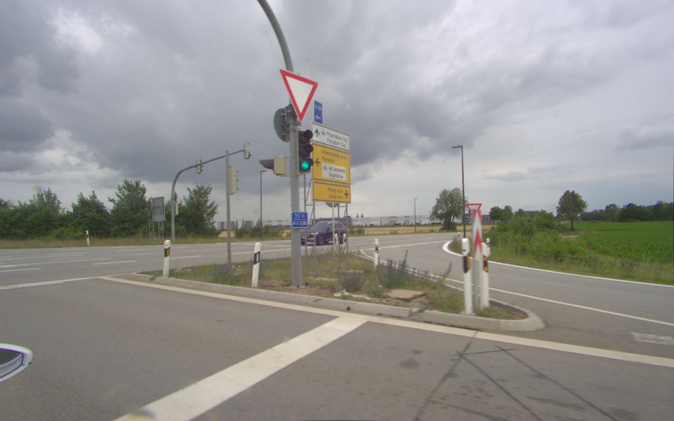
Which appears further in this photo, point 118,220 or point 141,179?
point 141,179

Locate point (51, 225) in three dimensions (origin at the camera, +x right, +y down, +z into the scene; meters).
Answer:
(-28.71, 0.86, 34.61)

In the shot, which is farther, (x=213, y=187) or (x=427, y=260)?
(x=213, y=187)

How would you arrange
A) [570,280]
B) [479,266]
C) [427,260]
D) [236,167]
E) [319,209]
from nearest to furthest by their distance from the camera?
[479,266], [319,209], [570,280], [236,167], [427,260]

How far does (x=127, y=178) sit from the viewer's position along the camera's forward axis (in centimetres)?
3861

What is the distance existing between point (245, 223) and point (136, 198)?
40.6 ft

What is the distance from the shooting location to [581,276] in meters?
11.2

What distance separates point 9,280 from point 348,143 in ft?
33.5

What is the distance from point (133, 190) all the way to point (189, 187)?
24.3ft

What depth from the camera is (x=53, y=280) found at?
29.8ft

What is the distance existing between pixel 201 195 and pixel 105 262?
25.7 m

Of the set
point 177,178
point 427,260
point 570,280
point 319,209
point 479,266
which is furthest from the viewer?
point 177,178

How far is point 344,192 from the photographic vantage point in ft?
37.8

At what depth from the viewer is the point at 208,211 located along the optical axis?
130 ft

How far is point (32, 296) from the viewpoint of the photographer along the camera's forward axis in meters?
7.10

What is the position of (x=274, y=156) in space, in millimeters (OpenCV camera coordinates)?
(-1388, -1291, 7603)

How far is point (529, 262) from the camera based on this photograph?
1483cm

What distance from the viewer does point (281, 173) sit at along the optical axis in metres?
7.80

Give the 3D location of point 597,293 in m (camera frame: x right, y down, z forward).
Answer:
(5.70, 1.60, 7.54)

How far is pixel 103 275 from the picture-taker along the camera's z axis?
10.1 metres

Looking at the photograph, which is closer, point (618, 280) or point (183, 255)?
point (618, 280)

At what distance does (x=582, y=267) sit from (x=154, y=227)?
101 ft

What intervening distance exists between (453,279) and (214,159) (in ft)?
67.5
